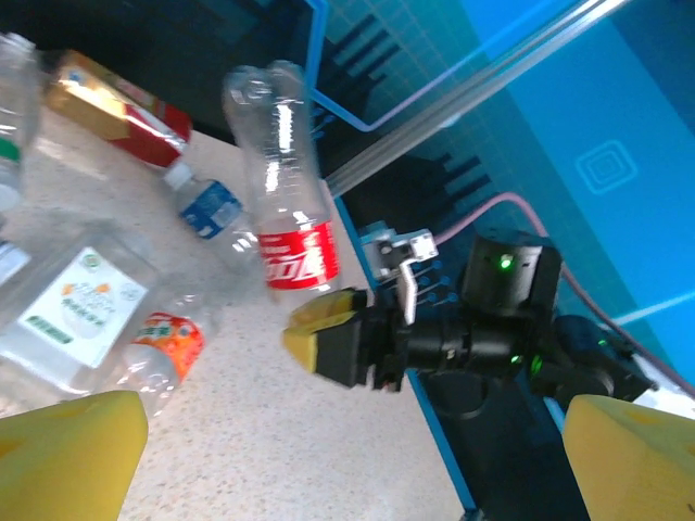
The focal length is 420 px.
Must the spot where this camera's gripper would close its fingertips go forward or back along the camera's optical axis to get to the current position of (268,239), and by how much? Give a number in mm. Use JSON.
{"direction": "forward", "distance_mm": 230}

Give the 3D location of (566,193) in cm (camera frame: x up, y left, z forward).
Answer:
(11.8, -38.9, 74.7)

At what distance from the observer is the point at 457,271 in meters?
0.84

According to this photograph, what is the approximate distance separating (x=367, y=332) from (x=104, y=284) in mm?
216

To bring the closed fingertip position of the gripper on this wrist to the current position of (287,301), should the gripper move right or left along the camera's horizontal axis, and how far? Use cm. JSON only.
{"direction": "left", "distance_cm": 5.1}

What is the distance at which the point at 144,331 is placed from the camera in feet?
1.19

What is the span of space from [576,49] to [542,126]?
0.14 m

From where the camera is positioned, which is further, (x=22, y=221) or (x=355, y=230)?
(x=355, y=230)

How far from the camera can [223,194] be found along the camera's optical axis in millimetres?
503

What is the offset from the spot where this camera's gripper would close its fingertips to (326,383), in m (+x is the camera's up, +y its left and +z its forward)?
(-0.142, 0.031, 0.507)

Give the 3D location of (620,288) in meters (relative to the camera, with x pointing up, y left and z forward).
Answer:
(-0.047, -0.455, 0.698)

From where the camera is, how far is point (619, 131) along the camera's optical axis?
0.71 meters

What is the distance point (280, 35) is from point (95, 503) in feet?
1.92

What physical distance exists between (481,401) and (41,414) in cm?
81.9

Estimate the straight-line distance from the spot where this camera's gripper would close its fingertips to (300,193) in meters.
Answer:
0.24

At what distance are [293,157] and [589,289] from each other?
62.7 cm

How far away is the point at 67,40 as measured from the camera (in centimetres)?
44.7

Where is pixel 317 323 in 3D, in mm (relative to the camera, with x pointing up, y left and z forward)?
(-52, 24, 343)

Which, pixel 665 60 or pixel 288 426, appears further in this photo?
pixel 665 60

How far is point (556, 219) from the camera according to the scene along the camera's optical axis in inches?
29.68

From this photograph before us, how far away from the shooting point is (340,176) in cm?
95.4

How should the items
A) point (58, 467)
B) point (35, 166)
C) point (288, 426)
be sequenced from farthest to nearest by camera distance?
point (288, 426) > point (35, 166) > point (58, 467)

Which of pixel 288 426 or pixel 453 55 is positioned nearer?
pixel 288 426

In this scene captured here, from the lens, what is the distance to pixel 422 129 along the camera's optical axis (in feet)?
2.85

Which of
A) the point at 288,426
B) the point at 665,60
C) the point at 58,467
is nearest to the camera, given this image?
the point at 58,467

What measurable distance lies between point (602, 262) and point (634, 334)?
0.13 meters

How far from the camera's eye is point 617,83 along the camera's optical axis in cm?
71.0
